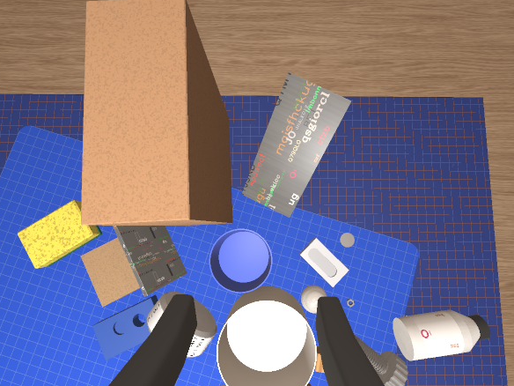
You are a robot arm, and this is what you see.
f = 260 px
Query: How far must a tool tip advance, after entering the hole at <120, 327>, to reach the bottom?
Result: 0.004 m
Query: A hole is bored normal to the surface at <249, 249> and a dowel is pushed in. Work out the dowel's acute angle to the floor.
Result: 90°
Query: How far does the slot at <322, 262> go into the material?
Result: 0.004 m
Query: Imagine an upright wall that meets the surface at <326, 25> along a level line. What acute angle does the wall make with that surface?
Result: 90°
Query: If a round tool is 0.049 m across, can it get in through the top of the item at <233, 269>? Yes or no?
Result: yes
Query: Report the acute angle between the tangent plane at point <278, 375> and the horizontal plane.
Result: 90°
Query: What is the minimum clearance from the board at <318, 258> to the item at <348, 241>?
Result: 0.021 m
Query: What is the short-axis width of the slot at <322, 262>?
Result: 0.017 m
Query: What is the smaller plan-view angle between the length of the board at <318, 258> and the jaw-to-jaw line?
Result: 44°
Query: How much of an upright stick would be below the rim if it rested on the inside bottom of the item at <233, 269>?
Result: 0.043 m
